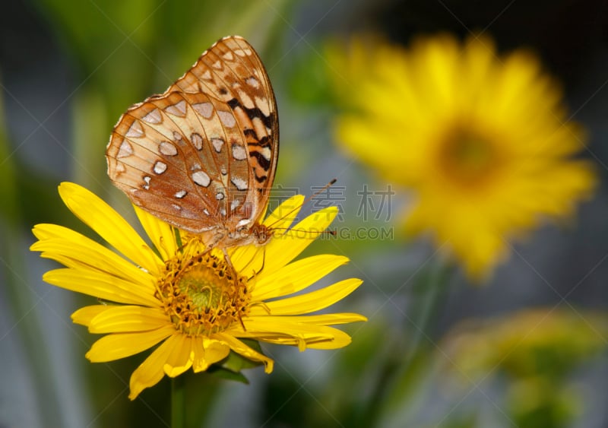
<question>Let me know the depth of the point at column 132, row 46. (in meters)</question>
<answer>0.247 m</answer>
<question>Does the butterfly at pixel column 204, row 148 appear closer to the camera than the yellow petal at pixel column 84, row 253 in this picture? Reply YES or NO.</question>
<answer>NO</answer>
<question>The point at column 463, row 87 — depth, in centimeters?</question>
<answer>28.9 cm</answer>
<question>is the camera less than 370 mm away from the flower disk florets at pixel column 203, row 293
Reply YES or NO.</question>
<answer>YES</answer>
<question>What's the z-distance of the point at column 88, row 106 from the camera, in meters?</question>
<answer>0.251 m</answer>
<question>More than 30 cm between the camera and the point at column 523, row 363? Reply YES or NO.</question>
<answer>NO</answer>
